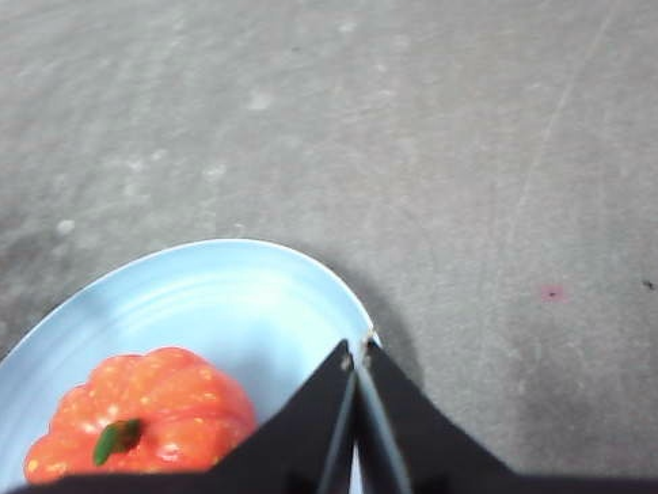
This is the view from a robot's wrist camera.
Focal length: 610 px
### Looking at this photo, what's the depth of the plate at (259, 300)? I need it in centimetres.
29.6 cm.

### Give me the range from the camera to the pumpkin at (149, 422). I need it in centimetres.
20.9 cm.

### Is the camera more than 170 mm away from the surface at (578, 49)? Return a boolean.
True

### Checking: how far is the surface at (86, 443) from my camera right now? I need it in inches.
8.3 in.

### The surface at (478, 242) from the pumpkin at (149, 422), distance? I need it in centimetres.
16.1 cm.

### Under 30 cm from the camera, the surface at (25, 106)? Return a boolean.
False

